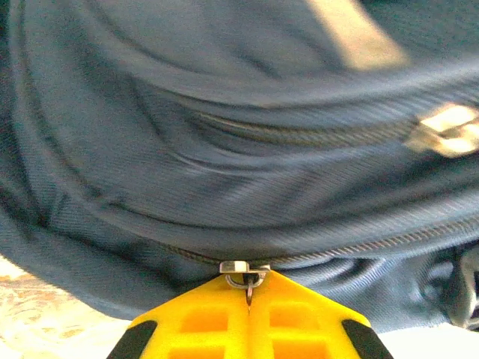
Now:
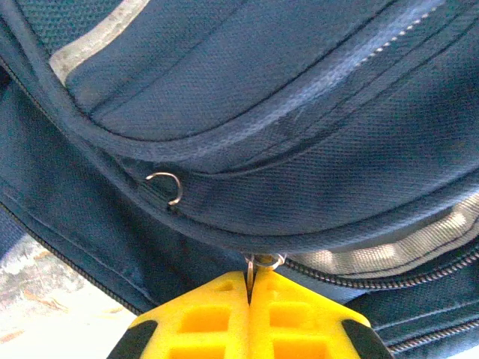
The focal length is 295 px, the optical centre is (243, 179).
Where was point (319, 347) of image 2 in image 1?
on the gripper
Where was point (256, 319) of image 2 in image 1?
on the gripper
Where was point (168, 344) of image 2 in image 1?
on the gripper
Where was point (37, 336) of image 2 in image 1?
[96, 336]
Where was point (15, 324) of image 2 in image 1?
[79, 322]
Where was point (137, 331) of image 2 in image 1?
on the gripper
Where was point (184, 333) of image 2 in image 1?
on the gripper
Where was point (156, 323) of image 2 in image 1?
on the gripper
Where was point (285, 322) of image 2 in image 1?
on the gripper
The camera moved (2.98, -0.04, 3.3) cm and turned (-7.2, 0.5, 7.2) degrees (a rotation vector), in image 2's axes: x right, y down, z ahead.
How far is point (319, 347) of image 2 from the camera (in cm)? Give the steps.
Match in image 1: it moves with the camera, so can't triangulate
Depth by eye ≈ 5.8 cm
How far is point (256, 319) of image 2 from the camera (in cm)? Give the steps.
Match in image 1: it moves with the camera, so can't triangulate
Depth by eye ≈ 6.3 cm
